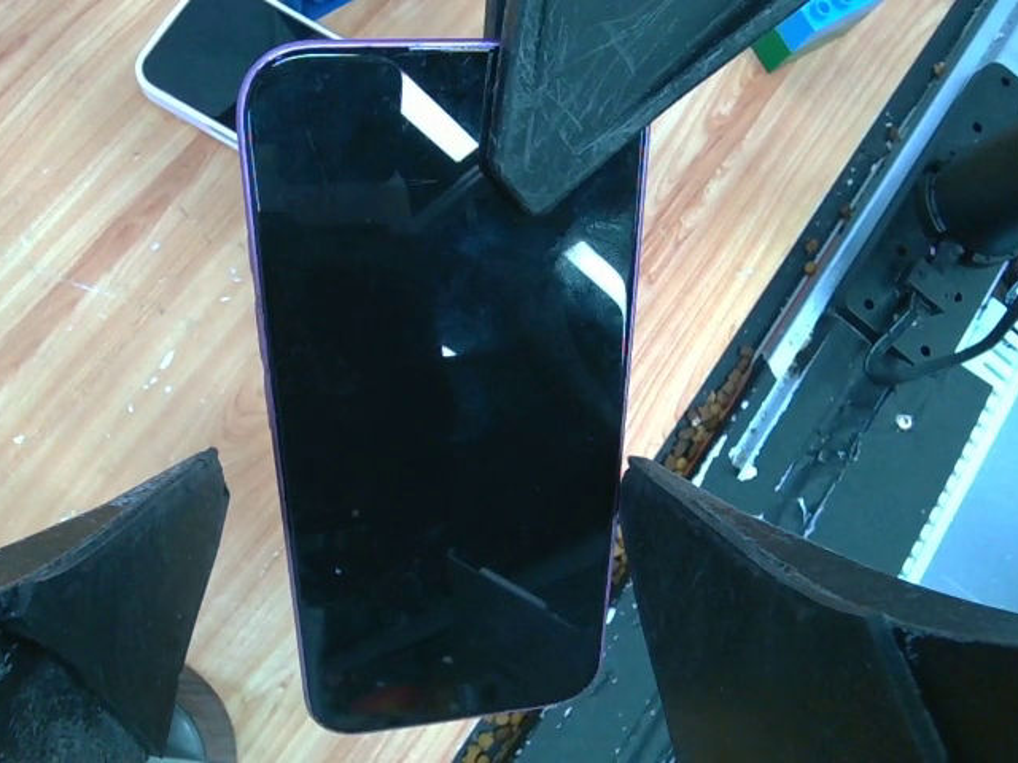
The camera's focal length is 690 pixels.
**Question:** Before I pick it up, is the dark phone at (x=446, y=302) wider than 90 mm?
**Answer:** no

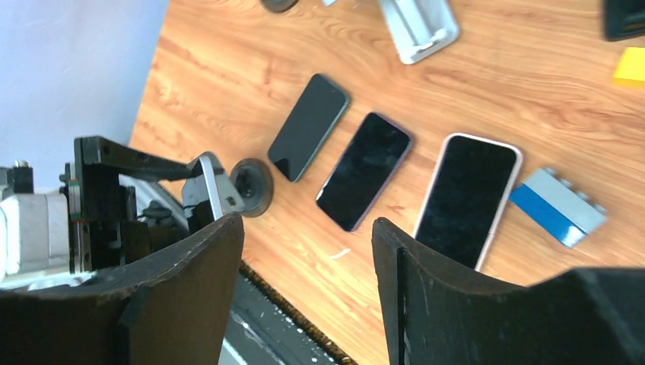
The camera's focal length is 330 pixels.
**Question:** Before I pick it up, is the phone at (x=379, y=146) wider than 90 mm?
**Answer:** no

